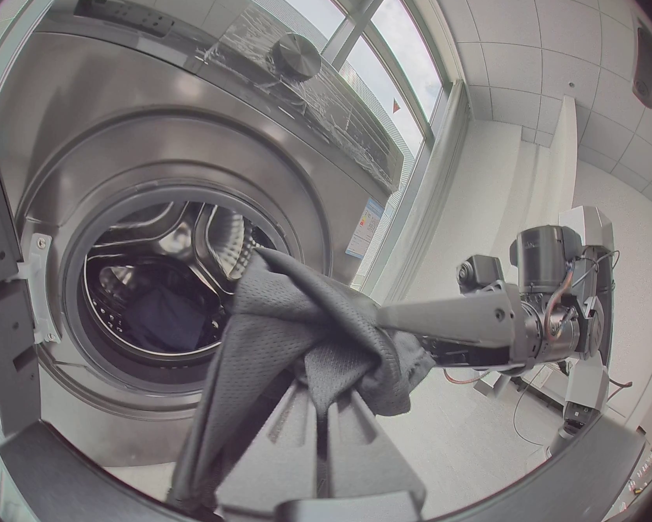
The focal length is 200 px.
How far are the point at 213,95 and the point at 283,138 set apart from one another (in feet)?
0.289

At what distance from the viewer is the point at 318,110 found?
0.690ft

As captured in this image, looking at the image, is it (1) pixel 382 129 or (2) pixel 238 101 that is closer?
(2) pixel 238 101

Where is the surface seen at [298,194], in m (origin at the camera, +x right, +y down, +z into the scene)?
(-0.036, -0.089, 0.263)

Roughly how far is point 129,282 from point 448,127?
257.6cm

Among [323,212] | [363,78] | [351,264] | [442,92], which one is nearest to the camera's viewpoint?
[323,212]

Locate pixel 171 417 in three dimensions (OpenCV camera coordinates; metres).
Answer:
(-0.265, 0.274, 0.238)

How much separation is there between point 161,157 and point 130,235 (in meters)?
0.329

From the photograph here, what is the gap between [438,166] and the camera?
5.636 feet

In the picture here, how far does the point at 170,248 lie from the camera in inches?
15.79

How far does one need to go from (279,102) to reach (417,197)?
6.324 ft

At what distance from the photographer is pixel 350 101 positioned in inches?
9.57

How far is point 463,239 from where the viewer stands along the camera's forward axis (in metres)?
2.035

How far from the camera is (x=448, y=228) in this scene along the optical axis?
2.146 meters

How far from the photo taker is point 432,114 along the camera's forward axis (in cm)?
179.9

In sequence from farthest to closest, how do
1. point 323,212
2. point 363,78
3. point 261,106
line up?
1. point 363,78
2. point 323,212
3. point 261,106

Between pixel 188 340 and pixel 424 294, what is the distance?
7.851 ft

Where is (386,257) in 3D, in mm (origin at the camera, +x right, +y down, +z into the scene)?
(584, -33, 1909)

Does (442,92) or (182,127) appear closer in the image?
(182,127)

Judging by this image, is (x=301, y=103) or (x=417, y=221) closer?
(x=301, y=103)

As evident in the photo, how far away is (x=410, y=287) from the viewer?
2331 millimetres

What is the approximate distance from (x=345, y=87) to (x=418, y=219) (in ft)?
5.806

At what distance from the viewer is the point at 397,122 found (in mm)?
1489
